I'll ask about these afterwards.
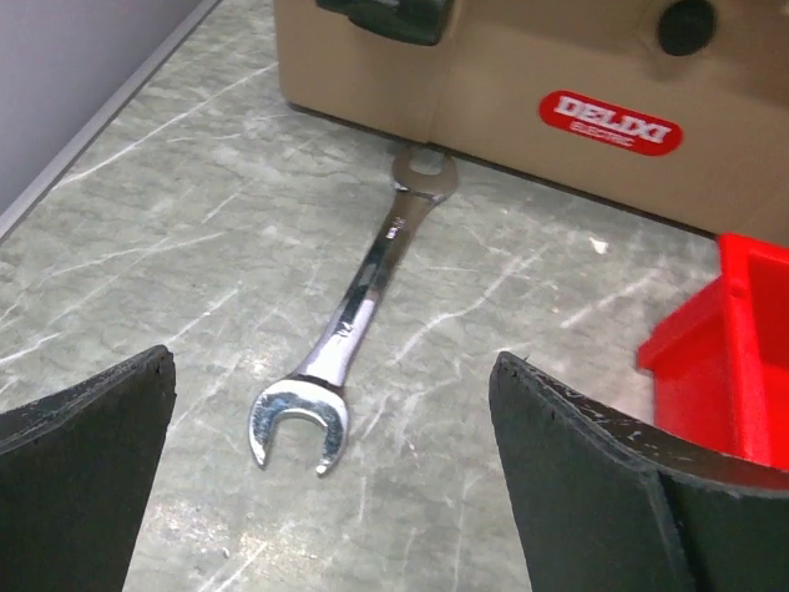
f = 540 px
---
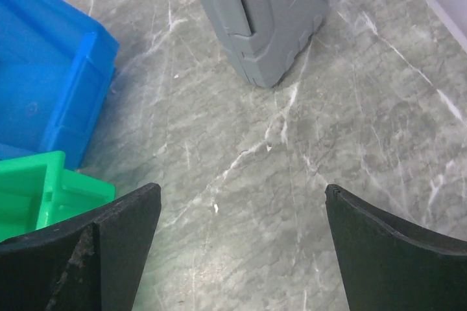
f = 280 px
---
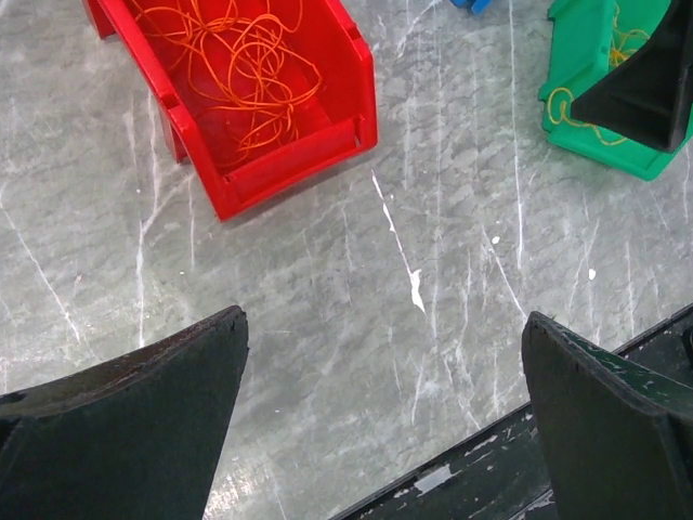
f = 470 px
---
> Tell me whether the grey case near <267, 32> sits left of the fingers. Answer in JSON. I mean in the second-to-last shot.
{"result": false}
